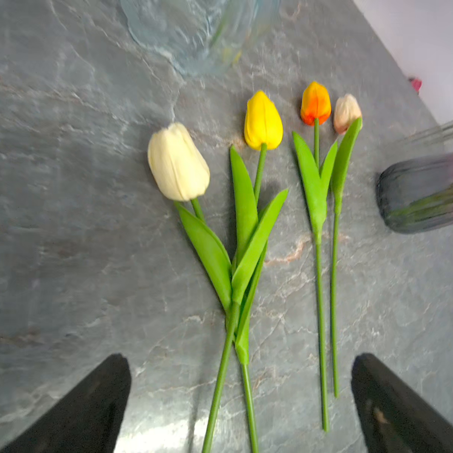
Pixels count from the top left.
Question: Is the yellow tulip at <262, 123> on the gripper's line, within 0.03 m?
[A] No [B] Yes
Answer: [A] No

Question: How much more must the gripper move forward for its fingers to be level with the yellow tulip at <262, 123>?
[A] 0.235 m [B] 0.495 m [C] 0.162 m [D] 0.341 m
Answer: [C] 0.162 m

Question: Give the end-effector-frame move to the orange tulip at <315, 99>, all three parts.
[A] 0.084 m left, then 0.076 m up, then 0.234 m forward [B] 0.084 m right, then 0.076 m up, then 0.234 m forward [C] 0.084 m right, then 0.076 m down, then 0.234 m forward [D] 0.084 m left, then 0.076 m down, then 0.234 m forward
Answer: [B] 0.084 m right, then 0.076 m up, then 0.234 m forward

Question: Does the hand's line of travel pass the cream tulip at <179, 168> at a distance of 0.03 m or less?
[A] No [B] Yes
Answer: [A] No

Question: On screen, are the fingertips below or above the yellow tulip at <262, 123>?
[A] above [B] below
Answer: [B] below

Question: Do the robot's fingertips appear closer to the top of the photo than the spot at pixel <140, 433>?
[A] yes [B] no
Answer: [A] yes

